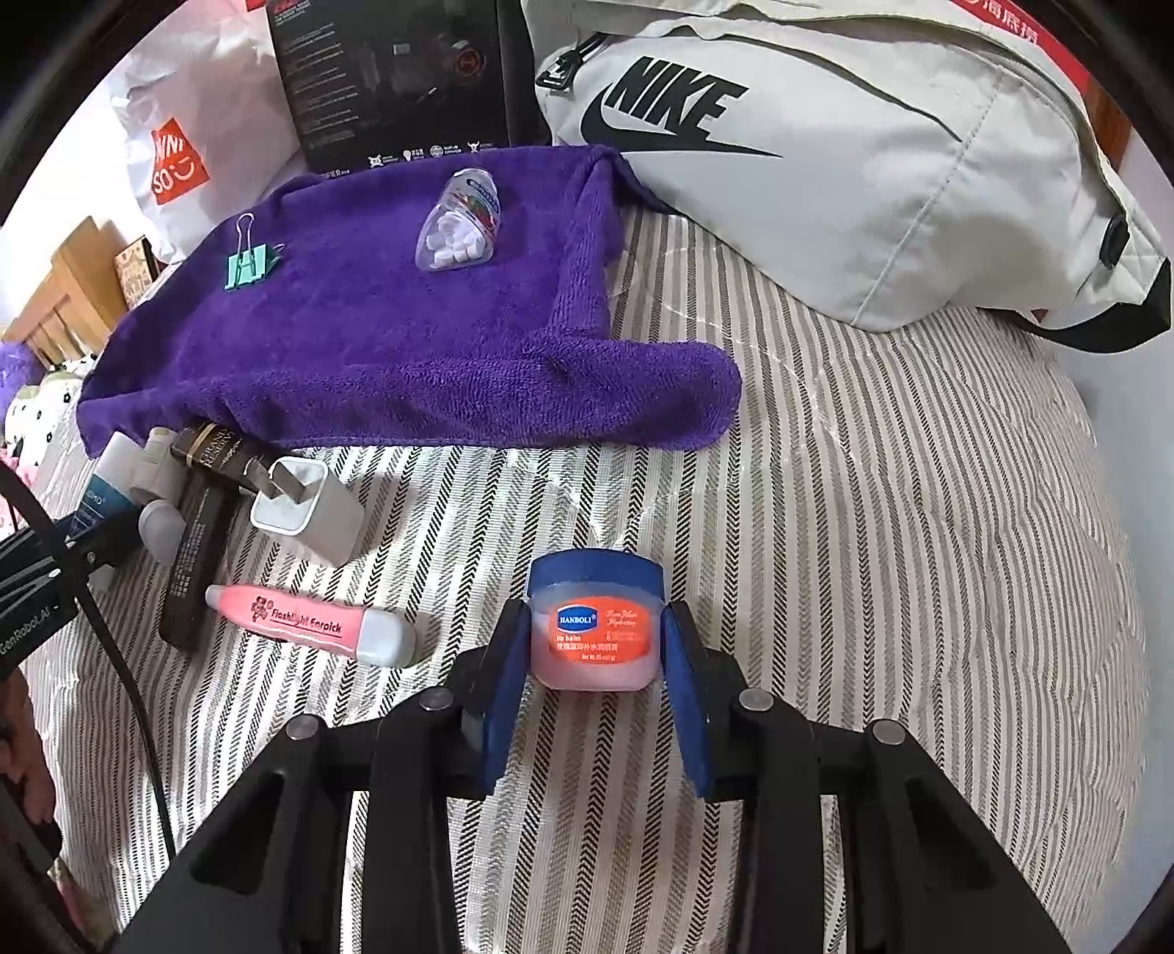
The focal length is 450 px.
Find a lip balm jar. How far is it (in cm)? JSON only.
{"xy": [596, 604], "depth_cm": 10.9}
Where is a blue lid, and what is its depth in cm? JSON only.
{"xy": [617, 568], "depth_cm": 11.4}
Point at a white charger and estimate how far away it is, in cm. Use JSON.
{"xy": [303, 505], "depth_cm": 11.4}
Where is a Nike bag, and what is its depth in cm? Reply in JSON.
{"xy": [899, 166], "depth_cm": 10.9}
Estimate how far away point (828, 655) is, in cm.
11.9
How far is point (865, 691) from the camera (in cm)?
11.3
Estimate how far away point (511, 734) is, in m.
0.081
